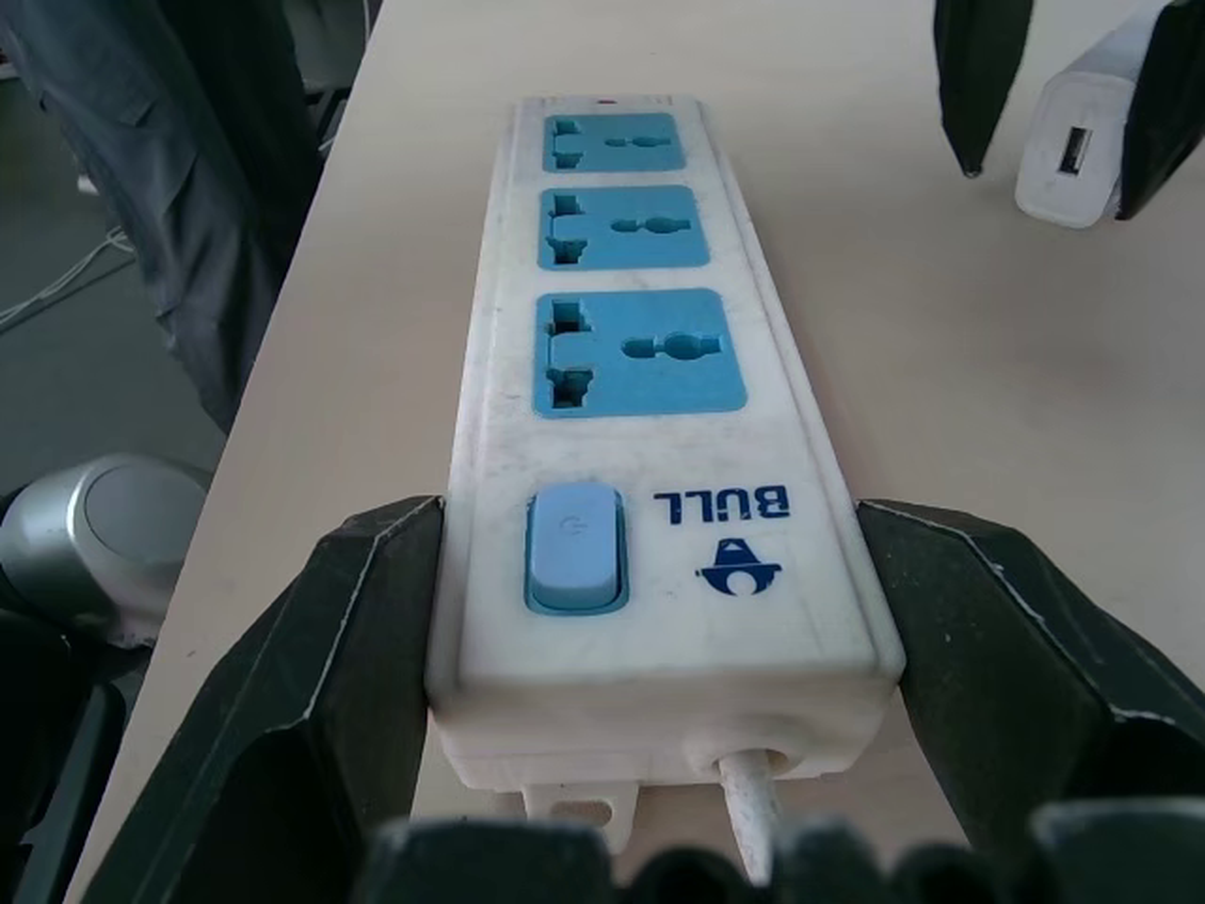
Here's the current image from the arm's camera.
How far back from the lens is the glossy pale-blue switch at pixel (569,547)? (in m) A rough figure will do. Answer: 0.09
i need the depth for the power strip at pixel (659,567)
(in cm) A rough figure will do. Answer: 9
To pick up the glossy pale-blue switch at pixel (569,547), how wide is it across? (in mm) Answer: 12
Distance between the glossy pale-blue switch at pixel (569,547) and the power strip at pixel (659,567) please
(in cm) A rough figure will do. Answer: 1
